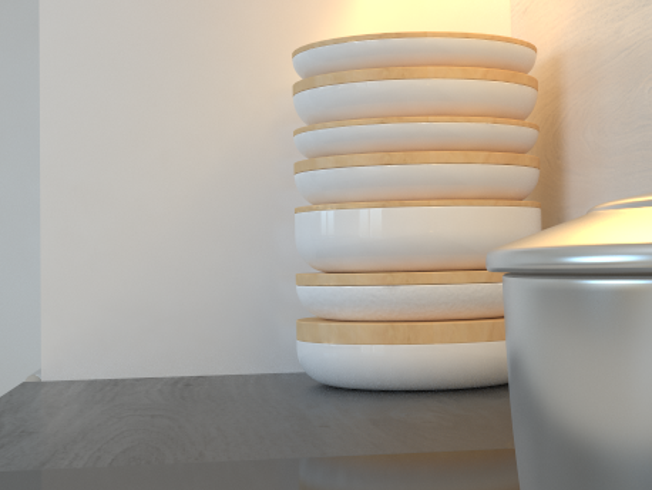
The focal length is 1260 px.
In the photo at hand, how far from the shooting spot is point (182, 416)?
3.63 feet

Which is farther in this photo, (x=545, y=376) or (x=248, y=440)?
(x=248, y=440)

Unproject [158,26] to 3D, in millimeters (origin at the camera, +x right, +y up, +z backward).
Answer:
(-199, 261, -1508)

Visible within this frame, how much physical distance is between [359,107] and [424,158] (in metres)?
0.09

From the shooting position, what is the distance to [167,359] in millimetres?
1504

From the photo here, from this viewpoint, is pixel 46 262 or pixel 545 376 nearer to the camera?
pixel 545 376

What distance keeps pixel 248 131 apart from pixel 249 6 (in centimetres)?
15

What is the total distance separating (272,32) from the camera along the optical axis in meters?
1.52

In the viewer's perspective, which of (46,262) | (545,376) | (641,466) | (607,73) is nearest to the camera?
(641,466)

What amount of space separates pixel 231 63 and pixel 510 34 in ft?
1.14

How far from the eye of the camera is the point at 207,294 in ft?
4.95

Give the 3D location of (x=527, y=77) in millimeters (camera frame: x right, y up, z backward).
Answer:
(209, 174, -1294)

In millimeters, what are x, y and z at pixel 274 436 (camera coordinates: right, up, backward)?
(-39, -145, -964)

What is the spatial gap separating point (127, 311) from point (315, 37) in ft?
1.30

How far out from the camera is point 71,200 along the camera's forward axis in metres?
1.49

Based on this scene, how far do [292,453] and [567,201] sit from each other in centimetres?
56

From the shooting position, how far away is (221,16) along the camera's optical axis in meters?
1.52

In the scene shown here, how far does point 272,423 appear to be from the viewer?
1041mm

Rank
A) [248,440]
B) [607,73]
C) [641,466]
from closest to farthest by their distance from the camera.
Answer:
[641,466] → [248,440] → [607,73]

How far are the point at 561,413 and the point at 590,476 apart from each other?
20 mm

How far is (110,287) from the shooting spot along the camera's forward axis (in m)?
1.50

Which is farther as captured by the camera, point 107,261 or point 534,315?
point 107,261

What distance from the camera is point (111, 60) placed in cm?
150
